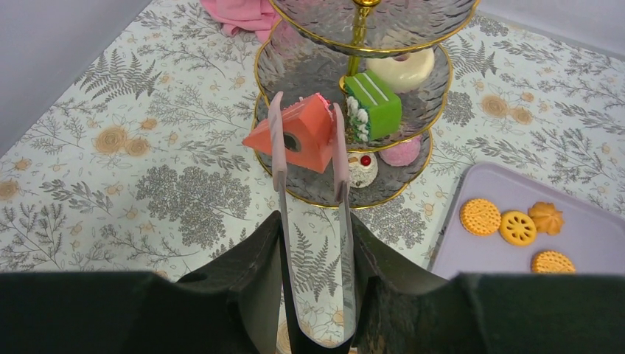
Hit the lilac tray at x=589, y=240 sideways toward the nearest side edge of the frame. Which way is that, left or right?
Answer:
Right.
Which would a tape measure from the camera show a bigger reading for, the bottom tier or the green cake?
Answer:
The bottom tier.
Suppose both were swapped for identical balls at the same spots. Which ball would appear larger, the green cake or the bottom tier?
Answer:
The green cake.
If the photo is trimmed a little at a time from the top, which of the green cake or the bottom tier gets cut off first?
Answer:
The green cake.
